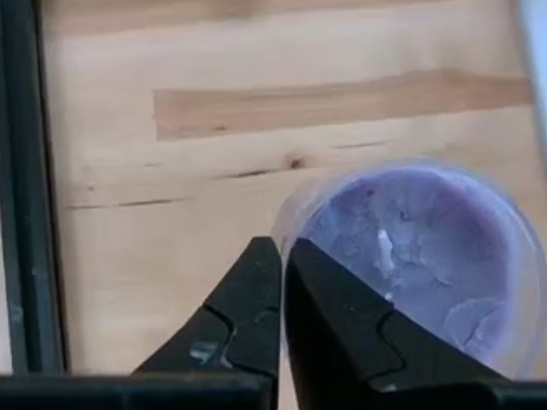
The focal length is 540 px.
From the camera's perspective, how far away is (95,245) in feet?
0.838

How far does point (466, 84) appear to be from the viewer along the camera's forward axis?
27.4 centimetres

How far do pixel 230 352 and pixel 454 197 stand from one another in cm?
7.7

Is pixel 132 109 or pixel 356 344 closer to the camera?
pixel 356 344

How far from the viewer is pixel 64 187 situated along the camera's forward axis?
0.255m

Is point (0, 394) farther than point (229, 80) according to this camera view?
No

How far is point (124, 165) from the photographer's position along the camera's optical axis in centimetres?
25.7

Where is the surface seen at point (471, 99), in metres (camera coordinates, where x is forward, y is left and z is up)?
(0.274, -0.098, 0.053)

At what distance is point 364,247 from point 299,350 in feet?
0.131

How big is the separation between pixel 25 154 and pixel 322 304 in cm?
20.6

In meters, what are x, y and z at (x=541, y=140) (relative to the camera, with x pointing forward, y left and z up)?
(0.277, -0.132, 0.032)

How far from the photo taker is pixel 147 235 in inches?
10.14

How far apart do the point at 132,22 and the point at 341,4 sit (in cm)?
10.4

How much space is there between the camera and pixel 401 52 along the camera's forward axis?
0.890 ft

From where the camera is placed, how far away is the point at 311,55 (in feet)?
0.876

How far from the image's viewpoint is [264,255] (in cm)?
9.6
